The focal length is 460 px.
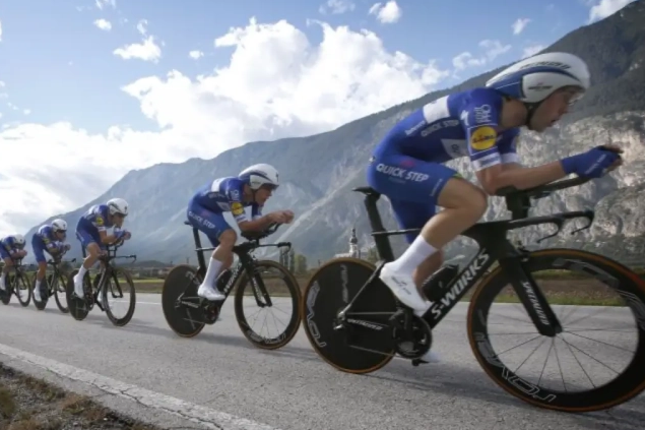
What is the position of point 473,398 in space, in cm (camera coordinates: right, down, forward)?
(92, 112, 287)

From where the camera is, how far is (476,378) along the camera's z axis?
3369 millimetres

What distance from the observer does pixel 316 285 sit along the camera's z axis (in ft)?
12.8

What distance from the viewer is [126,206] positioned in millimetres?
8186

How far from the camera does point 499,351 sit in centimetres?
292

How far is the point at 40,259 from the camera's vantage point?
11.2 m

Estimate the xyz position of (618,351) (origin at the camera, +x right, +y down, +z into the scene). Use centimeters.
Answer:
(163, 75, 261)

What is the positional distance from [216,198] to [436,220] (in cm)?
342

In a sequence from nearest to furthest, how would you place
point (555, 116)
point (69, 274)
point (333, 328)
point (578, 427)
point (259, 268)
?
point (578, 427)
point (555, 116)
point (333, 328)
point (259, 268)
point (69, 274)

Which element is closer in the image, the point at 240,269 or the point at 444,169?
the point at 444,169

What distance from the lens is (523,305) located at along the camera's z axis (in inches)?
108

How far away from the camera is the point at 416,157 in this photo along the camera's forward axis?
3312mm

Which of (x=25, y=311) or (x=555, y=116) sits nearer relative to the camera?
(x=555, y=116)

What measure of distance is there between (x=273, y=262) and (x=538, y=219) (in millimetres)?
3144

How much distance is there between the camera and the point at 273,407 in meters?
2.82

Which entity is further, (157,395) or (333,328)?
(333,328)

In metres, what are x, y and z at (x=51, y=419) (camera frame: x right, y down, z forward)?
(-1.54, 1.16, 2.60)

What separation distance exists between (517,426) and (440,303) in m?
0.88

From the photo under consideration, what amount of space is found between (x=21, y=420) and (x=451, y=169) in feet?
9.77

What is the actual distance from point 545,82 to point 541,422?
6.09 feet

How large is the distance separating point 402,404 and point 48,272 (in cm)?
1105

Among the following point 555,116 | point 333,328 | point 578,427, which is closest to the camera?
point 578,427

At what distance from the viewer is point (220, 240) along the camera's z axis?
217 inches
